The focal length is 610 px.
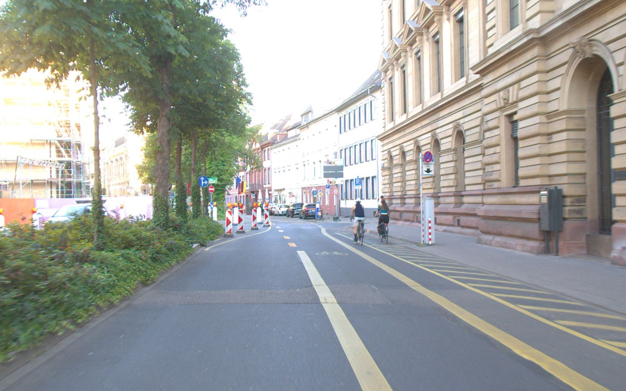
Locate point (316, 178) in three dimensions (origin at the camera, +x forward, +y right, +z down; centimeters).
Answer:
(7822, 40, -211)

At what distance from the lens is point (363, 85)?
64.6 m

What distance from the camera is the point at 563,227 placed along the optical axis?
52.4ft

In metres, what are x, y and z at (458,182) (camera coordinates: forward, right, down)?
(27.13, 6.40, -0.56)

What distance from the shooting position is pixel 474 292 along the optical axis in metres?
10.6

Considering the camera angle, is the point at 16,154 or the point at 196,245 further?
the point at 16,154

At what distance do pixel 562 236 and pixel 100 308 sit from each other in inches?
484

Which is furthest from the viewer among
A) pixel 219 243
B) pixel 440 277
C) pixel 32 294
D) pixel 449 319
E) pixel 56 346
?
pixel 219 243

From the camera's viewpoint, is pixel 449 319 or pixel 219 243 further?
pixel 219 243

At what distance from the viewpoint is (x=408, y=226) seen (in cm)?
3271

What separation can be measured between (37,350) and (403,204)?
3228 centimetres

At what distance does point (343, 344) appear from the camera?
21.5ft

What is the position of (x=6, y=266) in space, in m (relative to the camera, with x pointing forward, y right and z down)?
(6.58, -3.31, 0.73)

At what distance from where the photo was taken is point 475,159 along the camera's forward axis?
24.5m

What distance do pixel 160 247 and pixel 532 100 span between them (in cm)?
1088

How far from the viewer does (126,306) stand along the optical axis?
899cm

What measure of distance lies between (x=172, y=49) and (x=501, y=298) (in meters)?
7.40

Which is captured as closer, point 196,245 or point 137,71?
point 137,71

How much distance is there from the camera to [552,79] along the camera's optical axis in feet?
54.8

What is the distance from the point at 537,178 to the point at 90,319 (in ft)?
43.4

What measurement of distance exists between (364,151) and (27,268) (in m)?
54.0

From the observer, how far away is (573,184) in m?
15.8

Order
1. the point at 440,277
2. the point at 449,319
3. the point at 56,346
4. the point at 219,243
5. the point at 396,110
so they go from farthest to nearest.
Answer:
the point at 396,110 → the point at 219,243 → the point at 440,277 → the point at 449,319 → the point at 56,346
